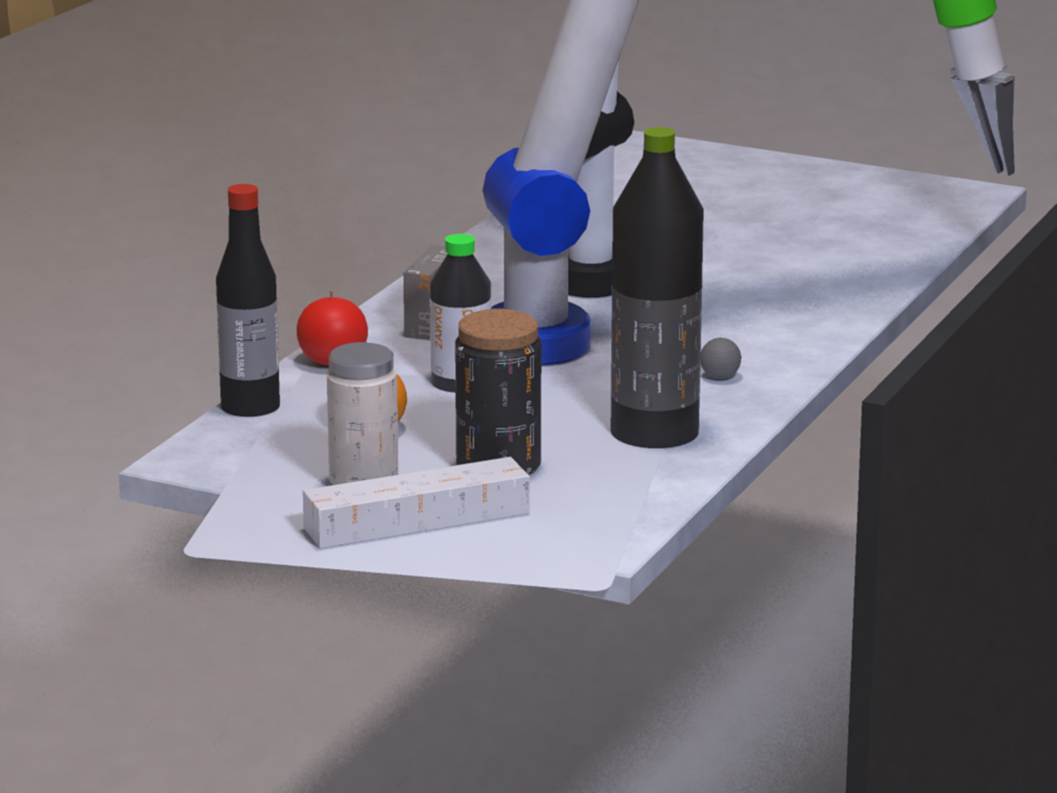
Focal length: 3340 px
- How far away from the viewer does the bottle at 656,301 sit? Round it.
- Roughly 3.2 metres.
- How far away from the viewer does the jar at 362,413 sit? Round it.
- Roughly 3.1 metres.
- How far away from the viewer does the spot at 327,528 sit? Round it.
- Roughly 3.1 metres.
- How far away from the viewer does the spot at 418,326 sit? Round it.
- Roughly 3.5 metres.
